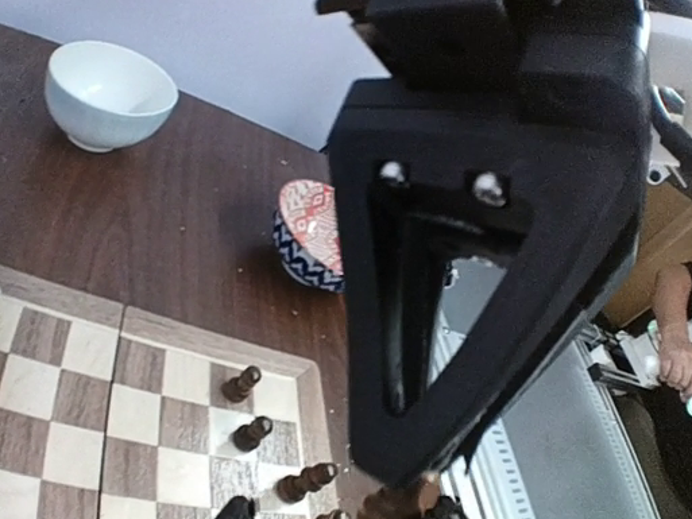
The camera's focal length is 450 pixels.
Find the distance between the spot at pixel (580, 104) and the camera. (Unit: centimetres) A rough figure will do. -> 6 centimetres from the camera.
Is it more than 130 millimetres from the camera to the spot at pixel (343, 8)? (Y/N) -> N
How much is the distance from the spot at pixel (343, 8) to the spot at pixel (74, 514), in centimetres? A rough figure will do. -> Looks like 22 centimetres.
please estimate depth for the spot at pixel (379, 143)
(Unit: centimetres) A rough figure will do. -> It's 9 centimetres away.
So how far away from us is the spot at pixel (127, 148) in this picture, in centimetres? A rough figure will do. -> Depth: 38 centimetres.
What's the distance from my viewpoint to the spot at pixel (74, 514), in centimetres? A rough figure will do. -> Its depth is about 16 centimetres.
